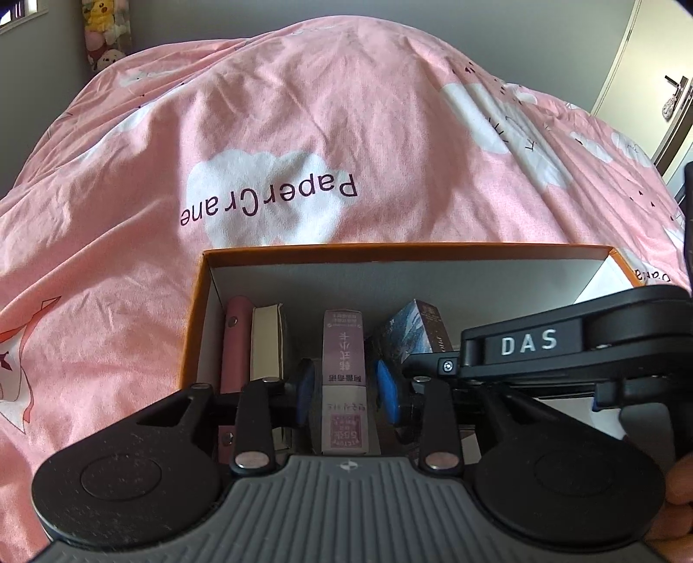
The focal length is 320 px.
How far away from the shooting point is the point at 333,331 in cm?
18.1

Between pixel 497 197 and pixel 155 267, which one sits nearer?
pixel 155 267

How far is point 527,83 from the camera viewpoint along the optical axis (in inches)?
60.92

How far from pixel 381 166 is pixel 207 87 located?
0.214m

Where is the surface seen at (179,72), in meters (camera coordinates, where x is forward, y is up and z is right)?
(0.468, 0.431, -0.334)

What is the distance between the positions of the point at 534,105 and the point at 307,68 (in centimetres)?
73.7

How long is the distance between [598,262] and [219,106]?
389 mm

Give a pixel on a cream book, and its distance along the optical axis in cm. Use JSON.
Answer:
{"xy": [267, 341], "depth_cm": 16.5}

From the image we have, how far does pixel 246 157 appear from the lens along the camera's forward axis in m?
0.276

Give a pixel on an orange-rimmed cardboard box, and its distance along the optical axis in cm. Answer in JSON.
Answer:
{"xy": [406, 250], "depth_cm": 17.5}

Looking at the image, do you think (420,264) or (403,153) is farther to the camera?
(403,153)

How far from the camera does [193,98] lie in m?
0.276

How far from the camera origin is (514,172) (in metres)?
0.324

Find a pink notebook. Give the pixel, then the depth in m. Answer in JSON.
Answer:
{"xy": [237, 341], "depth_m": 0.165}

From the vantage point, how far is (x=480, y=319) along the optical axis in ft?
0.774

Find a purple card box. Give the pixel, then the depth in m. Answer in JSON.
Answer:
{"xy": [344, 347], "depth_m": 0.172}

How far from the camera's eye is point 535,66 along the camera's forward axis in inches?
56.37

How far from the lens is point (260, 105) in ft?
0.979

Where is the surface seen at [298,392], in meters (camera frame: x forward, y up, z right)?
(0.110, -0.036, -0.018)

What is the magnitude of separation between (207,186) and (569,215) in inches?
16.75

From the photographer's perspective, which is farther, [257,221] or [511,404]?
[257,221]

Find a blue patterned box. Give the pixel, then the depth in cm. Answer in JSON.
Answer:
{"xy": [416, 329], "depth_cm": 18.8}
